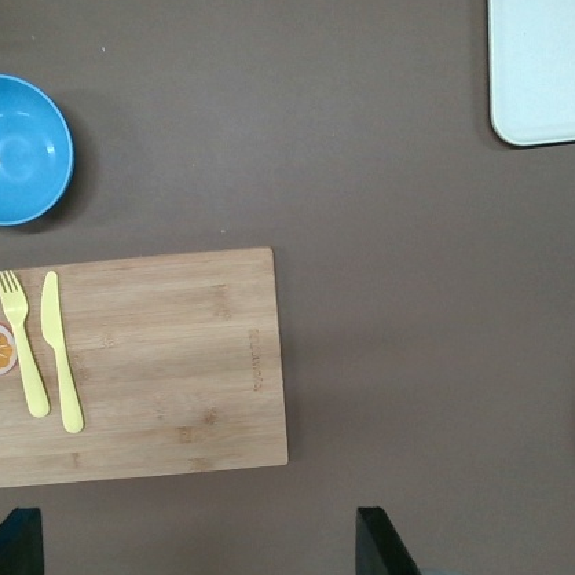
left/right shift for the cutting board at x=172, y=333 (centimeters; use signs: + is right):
-5
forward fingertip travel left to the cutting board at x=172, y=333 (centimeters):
40
